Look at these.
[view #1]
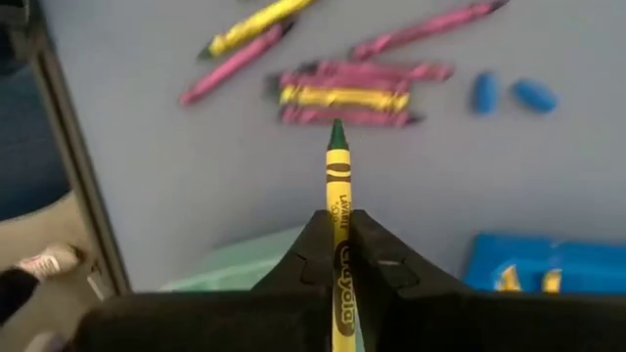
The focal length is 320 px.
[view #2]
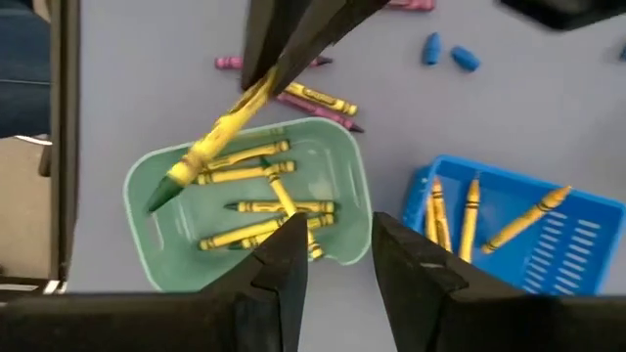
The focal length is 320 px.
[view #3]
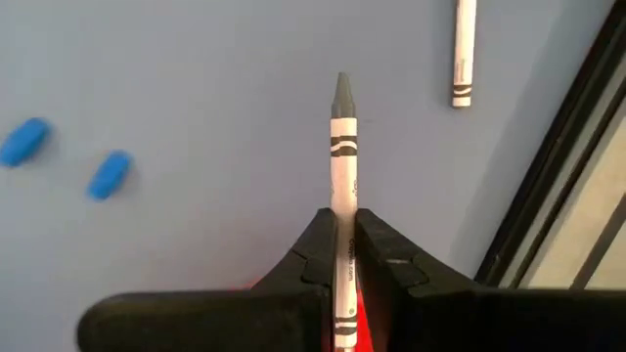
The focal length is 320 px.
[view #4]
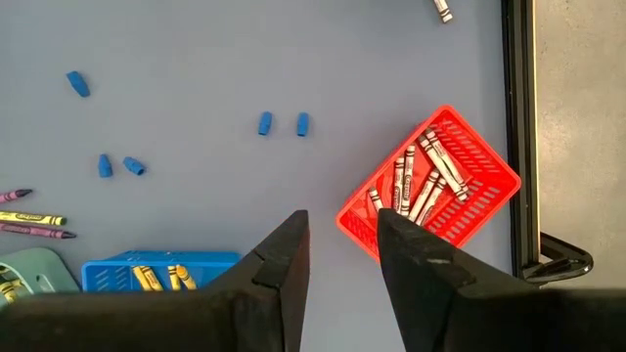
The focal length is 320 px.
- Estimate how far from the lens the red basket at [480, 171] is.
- About 33.4 cm from the camera.
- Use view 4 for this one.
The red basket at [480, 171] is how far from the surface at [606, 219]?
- Somewhere around 142.3 cm.
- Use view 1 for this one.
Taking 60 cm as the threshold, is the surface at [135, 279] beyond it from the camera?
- no
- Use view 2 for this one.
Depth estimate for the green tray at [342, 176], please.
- It's roughly 26.1 cm from the lens.
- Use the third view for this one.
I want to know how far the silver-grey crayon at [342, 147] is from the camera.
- I'd estimate 9.6 cm.
